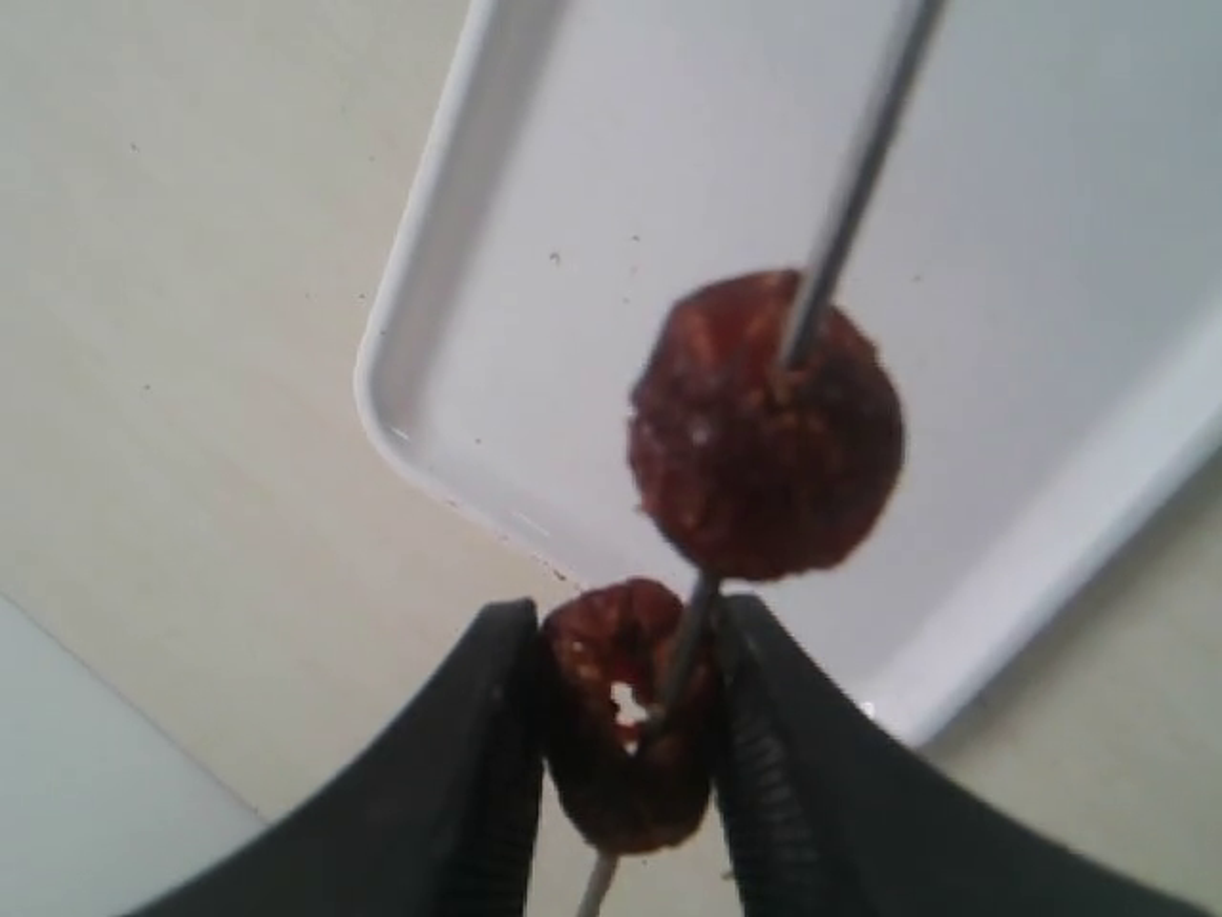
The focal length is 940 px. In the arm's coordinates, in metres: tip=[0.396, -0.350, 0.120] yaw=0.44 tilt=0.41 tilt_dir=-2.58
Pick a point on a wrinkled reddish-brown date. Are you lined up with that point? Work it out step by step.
Wrinkled reddish-brown date: at (766, 467)
Where the gripper would land: (621, 666)
Error right in the image ≈ 0.021 m
Error up in the image ≈ 0.039 m
Image right, in the arm's axes = (cos(yaw), sin(yaw)) = (cos(0.44), sin(0.44)) = (0.905, 0.426)
Image up, in the arm's axes = (-sin(yaw), cos(yaw)) = (-0.426, 0.905)
Move = error right × image right + error up × image up = 0.021 × (0.905, 0.426) + 0.039 × (-0.426, 0.905) = (0.002, 0.044) m
Target = tip + move = (0.396, -0.350) + (0.002, 0.044) = (0.398, -0.306) m
Distance to move = √(0.002² + 0.044²) = 0.044 m
Lined up (within 0.02 m)? 0.044 ≥ 0.02, so no
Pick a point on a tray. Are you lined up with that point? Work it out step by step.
Tray: at (631, 151)
Where the gripper would land: (621, 666)
Error right in the image ≈ -0.052 m
Error up in the image ≈ 0.044 m
Image right, in the arm's axes = (cos(yaw), sin(yaw)) = (cos(0.44), sin(0.44)) = (0.905, 0.426)
Image up, in the arm's axes = (-sin(yaw), cos(yaw)) = (-0.426, 0.905)
Move = error right × image right + error up × image up = -0.052 × (0.905, 0.426) + 0.044 × (-0.426, 0.905) = (-0.066, 0.018) m
Target = tip + move = (0.396, -0.350) + (-0.066, 0.018) = (0.330, -0.332) m
Distance to move = √((-0.066)² + 0.018²) = 0.068 m
Lined up (within 0.02 m)? 0.068 ≥ 0.02, so no
